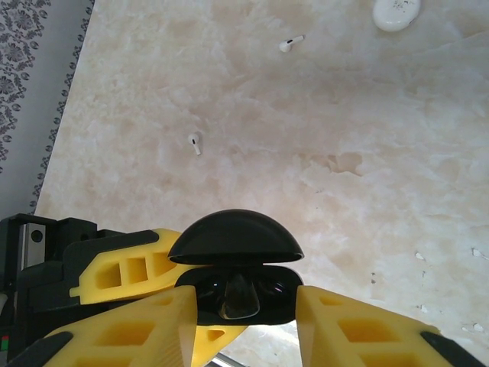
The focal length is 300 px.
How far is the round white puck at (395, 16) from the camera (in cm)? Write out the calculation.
Actual size ≈ 4.6 cm
Edge pixels: (373, 16), (416, 16)
Size in pixels = 416 - 373 = 43 px
Distance = focal length * actual size / size in pixels = 300 * 4.6 / 43 = 32.1 cm
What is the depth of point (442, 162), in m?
0.321
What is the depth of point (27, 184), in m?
0.596
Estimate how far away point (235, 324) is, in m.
0.106
